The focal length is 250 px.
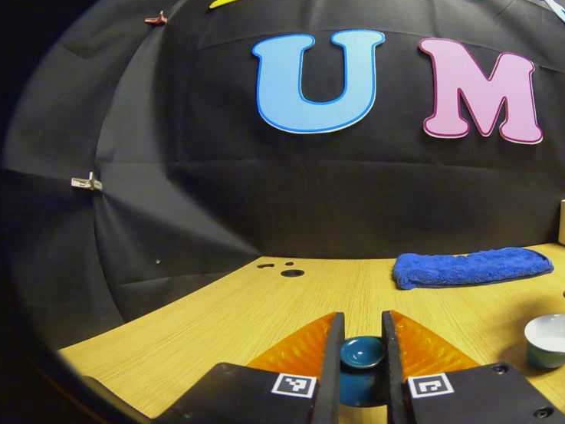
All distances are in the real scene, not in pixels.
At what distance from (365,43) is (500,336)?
70.7 centimetres

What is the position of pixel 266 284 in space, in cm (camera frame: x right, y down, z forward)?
(-4.0, 16.3, 48.1)

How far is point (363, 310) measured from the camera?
0.327m

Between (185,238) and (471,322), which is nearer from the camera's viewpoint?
(471,322)

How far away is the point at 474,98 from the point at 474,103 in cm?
1.5

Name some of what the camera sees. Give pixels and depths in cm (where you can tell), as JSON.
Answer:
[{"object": "folded blue towel", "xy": [471, 267], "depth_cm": 36.6}, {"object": "uncovered teacup", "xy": [560, 340]}, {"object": "dark teal teacup lid", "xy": [362, 353], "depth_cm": 9.6}, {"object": "wooden table", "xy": [242, 320], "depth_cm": 31.9}]

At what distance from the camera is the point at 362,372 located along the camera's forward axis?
0.289 feet

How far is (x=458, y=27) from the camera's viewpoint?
0.351 meters

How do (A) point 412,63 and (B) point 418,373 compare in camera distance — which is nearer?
(B) point 418,373

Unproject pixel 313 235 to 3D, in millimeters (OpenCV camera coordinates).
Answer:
(78, 68, 617)

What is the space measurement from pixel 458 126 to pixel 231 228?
653 mm

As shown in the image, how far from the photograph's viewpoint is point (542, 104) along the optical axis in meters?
0.308

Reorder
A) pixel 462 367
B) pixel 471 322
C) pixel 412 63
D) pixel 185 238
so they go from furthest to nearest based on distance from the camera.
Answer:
pixel 185 238 → pixel 412 63 → pixel 471 322 → pixel 462 367

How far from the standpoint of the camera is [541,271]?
260 millimetres

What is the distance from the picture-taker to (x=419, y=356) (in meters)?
0.075

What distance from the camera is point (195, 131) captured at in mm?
611

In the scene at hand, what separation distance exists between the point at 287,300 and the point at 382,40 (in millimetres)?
683

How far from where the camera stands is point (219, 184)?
2.086 feet
